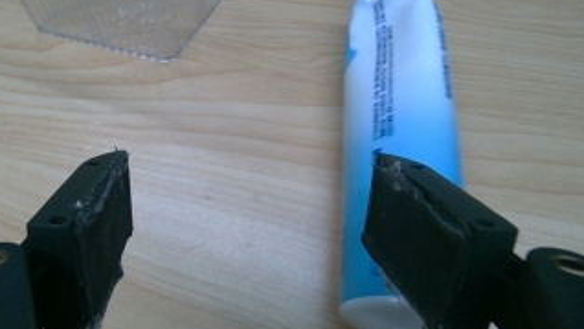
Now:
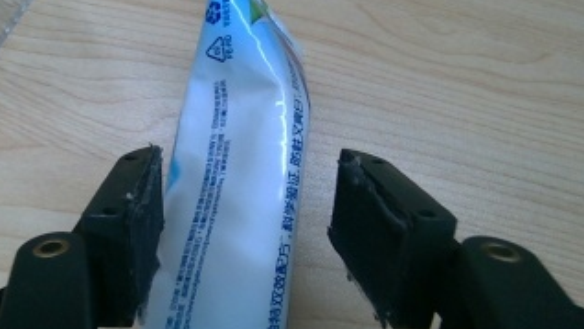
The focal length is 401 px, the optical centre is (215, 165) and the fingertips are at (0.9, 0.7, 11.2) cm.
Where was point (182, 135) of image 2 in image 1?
[352, 37]
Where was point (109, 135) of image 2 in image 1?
[287, 64]
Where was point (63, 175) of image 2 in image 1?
[258, 85]
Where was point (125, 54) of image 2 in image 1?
[289, 26]
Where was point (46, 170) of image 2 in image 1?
[246, 83]
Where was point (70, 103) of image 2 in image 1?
[256, 50]
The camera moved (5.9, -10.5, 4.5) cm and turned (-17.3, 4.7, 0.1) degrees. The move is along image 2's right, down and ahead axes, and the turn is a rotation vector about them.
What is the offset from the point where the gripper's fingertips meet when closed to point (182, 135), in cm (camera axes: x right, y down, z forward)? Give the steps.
Same point in image 1: (352, 37)
Lens distortion: small
Corrected for the turn = (352, 37) rotated by (17.3, -4.7, -0.1) degrees = (334, -110)
Disparity in y = -110 − 135 = -245 px
Pixels from centre = -110 − 165 = -275 px
Depth = (focal length × move down − pixels from centre × move ahead) ÷ disparity = (401 × (-10.5) − (-275) × 4.5) ÷ (-245) = (-4210.5 − (-1237.5)) ÷ (-245) = -2973 ÷ (-245) = 12.1 cm
Right of the camera = (x − centre x) × depth ÷ focal length = (182 − 215) × 12.1 ÷ 401 = -1.0 cm
Down from the camera = (y − centre y) × depth ÷ focal length = (135 − 165) × 12.1 ÷ 401 = -0.9 cm
Offset = (right, down, depth) − fingertips = (-1.0, -0.9, 12.1) − (0.9, 0.7, 11.2) = (-1.9, -1.6, 0.9) cm
Would closing now pinch that exact spot? maybe
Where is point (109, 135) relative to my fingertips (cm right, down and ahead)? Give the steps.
Same point in image 1: (287, 64)
Lens distortion: small
Corrected for the turn = (287, 64) rotated by (17.3, -4.7, -0.1) degrees = (260, -78)
Disparity in y = -78 − 135 = -213 px
Pixels from centre = -78 − 165 = -243 px
Depth = (focal length × move down − pixels from centre × move ahead) ÷ disparity = (401 × (-10.5) − (-243) × 4.5) ÷ (-213) = (-4210.5 − (-1093.5)) ÷ (-213) = -3117 ÷ (-213) = 14.6 cm
Right of the camera = (x − centre x) × depth ÷ focal length = (109 − 215) × 14.6 ÷ 401 = -3.9 cm
Down from the camera = (y − centre y) × depth ÷ focal length = (135 − 165) × 14.6 ÷ 401 = -1.1 cm
Offset = (right, down, depth) − fingertips = (-3.9, -1.1, 14.6) − (0.9, 0.7, 11.2) = (-4.8, -1.8, 3.4) cm
Would closing now pinch that exact spot? no
